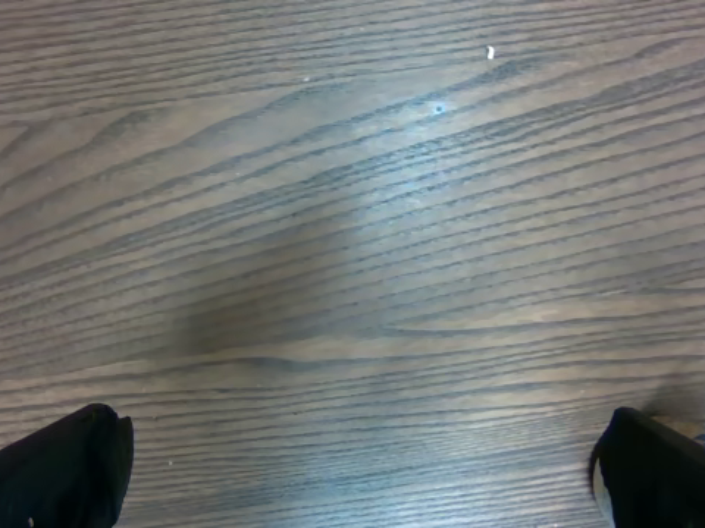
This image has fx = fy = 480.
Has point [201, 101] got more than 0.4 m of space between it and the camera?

no

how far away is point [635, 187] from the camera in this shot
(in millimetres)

233

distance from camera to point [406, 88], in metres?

0.226

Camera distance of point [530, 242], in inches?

9.2

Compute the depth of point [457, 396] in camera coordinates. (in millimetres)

239

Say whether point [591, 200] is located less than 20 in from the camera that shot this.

yes

